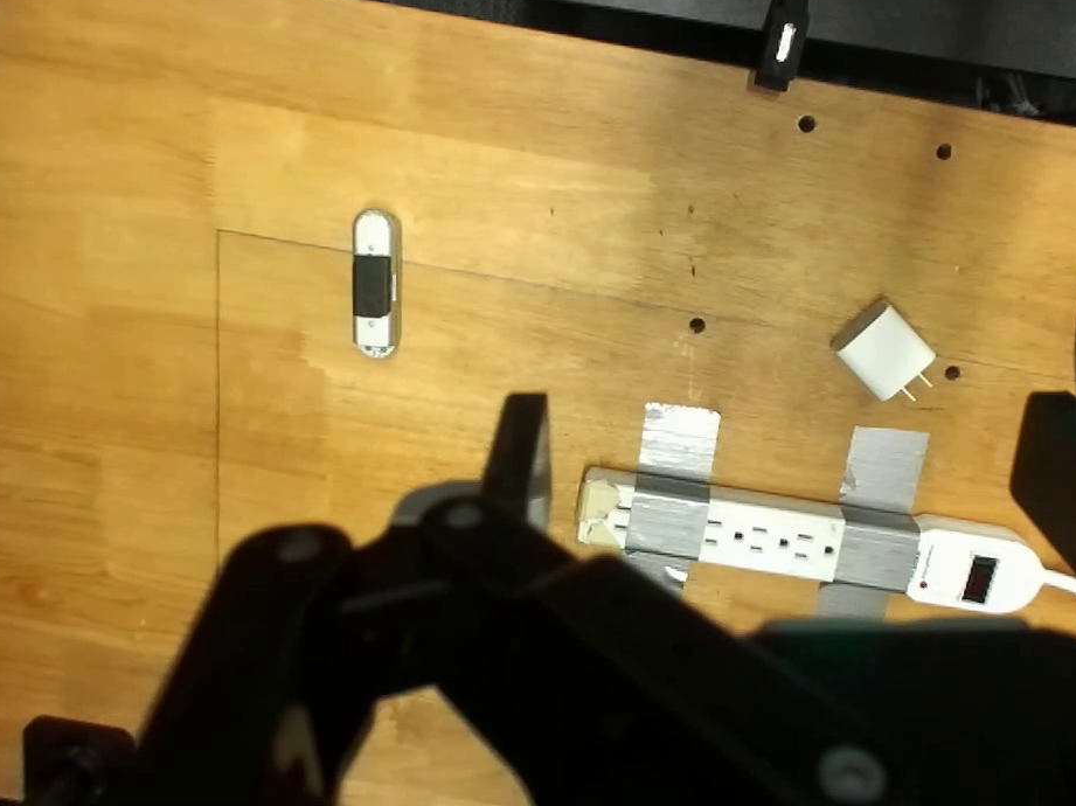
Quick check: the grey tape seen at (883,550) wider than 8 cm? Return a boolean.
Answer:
false
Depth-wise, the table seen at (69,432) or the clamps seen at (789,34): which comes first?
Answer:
clamps
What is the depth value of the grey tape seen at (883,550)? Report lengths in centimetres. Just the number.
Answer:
53.1
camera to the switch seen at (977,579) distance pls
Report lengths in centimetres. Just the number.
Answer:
53.4
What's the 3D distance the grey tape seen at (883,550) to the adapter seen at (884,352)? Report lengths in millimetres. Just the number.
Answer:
125
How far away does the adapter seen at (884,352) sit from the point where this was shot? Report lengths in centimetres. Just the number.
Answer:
50.5
